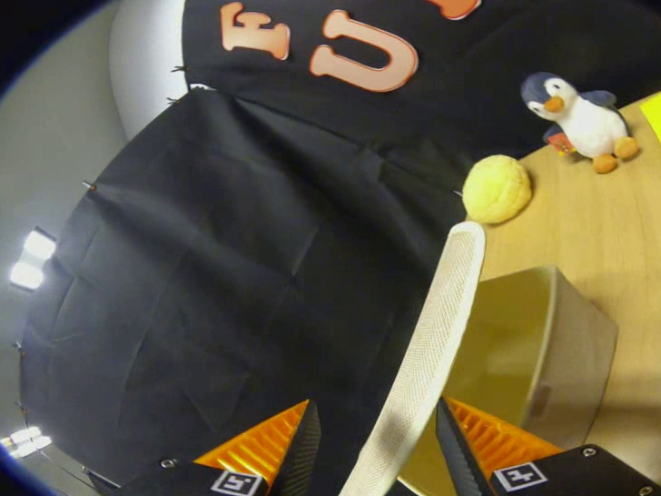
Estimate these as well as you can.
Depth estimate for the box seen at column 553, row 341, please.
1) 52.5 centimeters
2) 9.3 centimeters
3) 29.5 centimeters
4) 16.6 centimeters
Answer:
4) 16.6 centimeters
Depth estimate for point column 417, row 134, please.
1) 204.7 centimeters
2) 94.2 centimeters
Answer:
2) 94.2 centimeters
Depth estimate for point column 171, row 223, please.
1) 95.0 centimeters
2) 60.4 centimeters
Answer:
1) 95.0 centimeters
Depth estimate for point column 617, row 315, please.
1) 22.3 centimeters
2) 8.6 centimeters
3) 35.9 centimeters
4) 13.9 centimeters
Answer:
1) 22.3 centimeters
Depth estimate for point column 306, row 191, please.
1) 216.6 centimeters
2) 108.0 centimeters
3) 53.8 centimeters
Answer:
2) 108.0 centimeters
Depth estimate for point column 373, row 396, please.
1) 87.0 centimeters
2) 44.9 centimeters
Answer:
1) 87.0 centimeters
